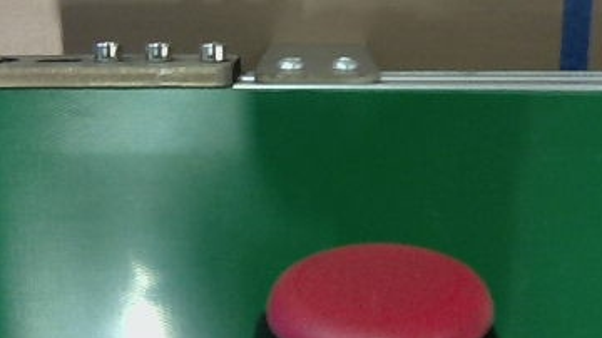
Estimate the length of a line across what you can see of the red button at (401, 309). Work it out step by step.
Physical size ≈ 4.1 cm
Edge pixels: (268, 309), (492, 309)
Size in pixels = 492 − 268 = 224 px
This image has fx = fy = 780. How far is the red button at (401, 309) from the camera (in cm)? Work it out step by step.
Depth = focal length × physical size / size in pixels = 780 × 4.1 / 224 = 14.3 cm
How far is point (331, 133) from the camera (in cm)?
20.9
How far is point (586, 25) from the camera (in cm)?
27.1
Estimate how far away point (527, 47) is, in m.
0.27
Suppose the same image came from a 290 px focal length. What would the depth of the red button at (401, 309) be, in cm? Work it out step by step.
Depth = focal length × physical size / size in pixels = 290 × 4.1 / 224 = 5.3 cm
